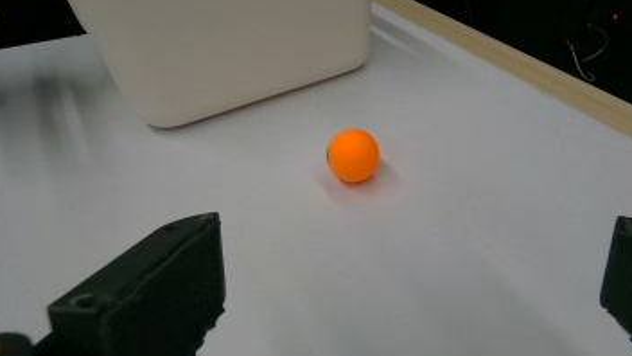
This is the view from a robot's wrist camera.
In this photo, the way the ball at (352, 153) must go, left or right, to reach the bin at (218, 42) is left.
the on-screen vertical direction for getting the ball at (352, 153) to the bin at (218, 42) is up
